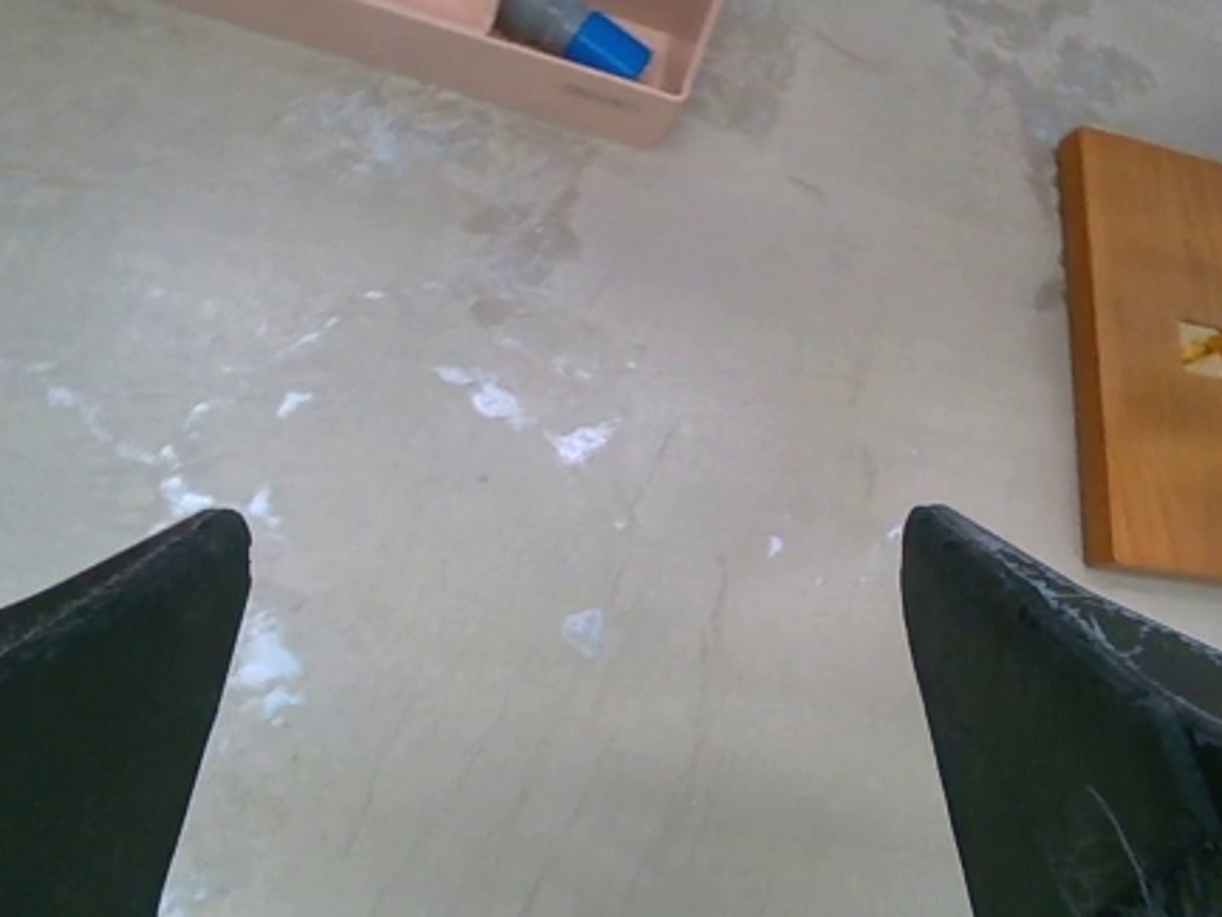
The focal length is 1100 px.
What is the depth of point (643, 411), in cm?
43.6
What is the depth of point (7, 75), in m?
0.40
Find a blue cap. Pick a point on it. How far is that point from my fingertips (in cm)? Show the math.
Where the fingertips would meet: pixel (572, 532), depth ≈ 14.8 cm
Blue cap: pixel (603, 46), depth ≈ 45.3 cm
Ahead = object depth - fingertip depth = 45.3 - 14.8 = 30.5 cm
Right of the fingertips ≈ -0.4 cm
Down from the fingertips ≈ -14.8 cm
Distance = √(ahead² + right² + down²) = √(30.5² + (-0.4)² + (-14.8)²) = 33.9 cm
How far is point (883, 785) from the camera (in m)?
0.42
